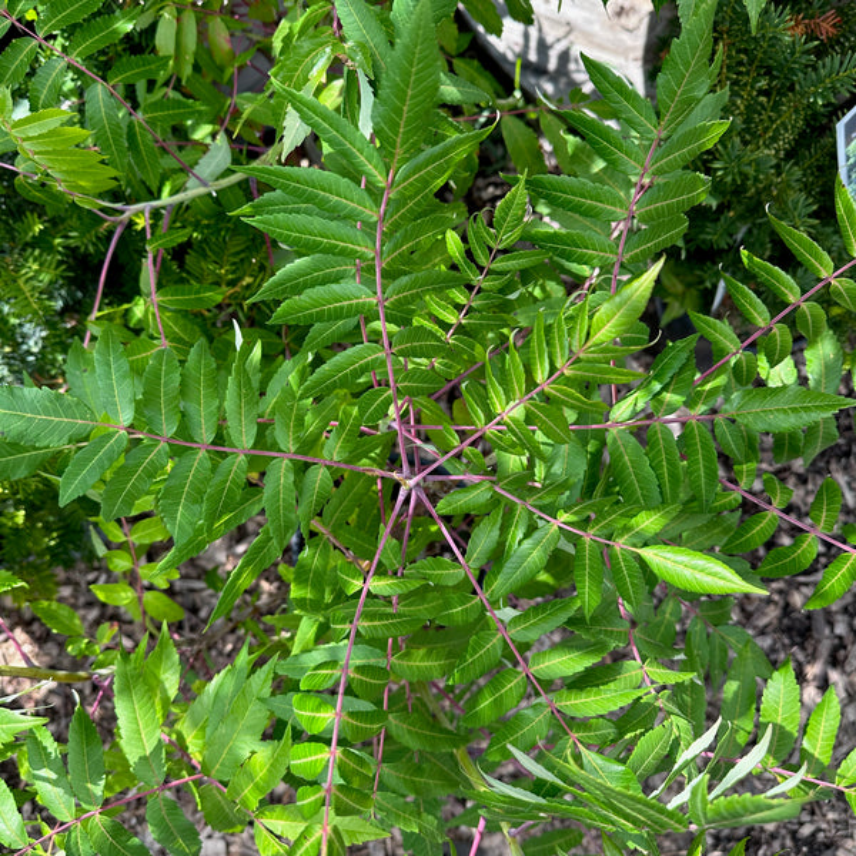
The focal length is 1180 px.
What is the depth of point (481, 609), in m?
0.639
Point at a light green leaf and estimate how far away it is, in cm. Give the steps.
Location: (320, 190)
Endpoints: (240, 167), (377, 210)
Size in the image = sqrt((377 - 240)^2 + (210 - 167)^2) = 144 px
Physical size ≈ 6.4 cm
Depth = focal length * physical size / size in the image = 1180 * 6.4 / 144 = 52.4 cm
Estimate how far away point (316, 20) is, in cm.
66.4
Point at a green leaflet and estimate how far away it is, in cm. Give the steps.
Location: (139, 719)
Endpoints: (126, 654), (153, 786)
Size in the image = sqrt((153 - 126)^2 + (786 - 654)^2) = 135 px
Physical size ≈ 7.1 cm
Depth = focal length * physical size / size in the image = 1180 * 7.1 / 135 = 62.1 cm
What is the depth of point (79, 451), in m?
0.604
